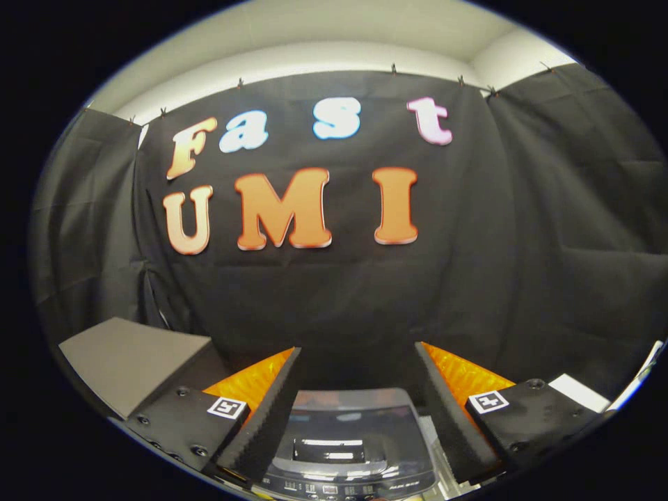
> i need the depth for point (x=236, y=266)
About 89.1 centimetres.
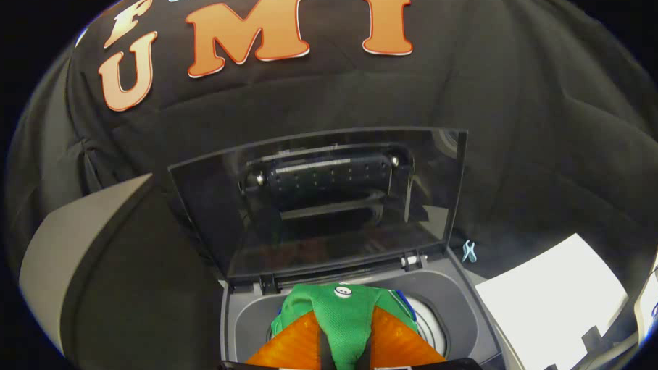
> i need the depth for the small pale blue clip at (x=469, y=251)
About 116.6 centimetres.
